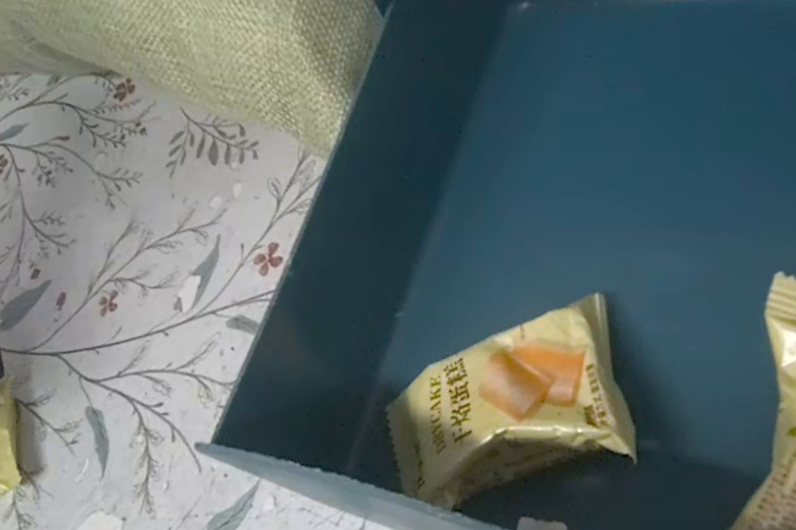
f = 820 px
gripper aperture needed for the yellow cookie packet at pixel 522,403?
4.0 cm.

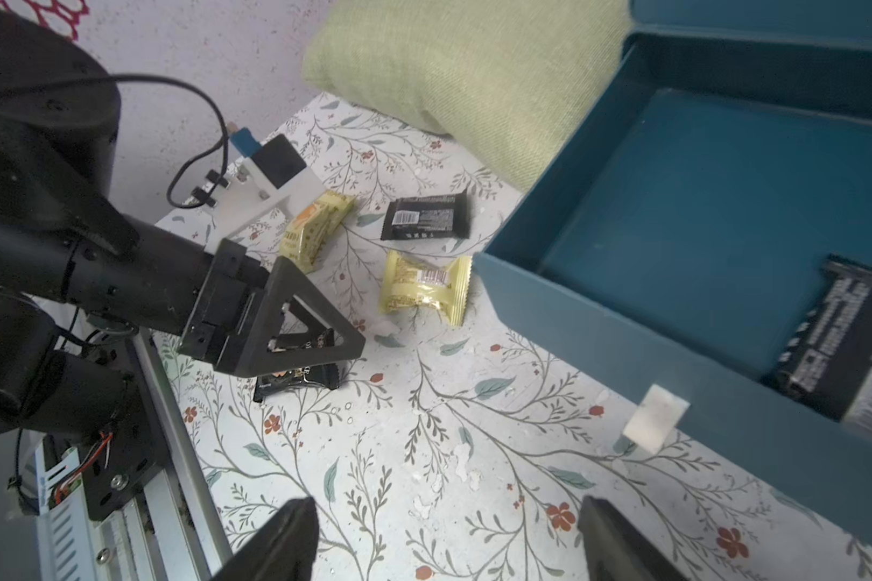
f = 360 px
gripper aperture needed for the black packet at pixel 435,216?
4.1 cm.

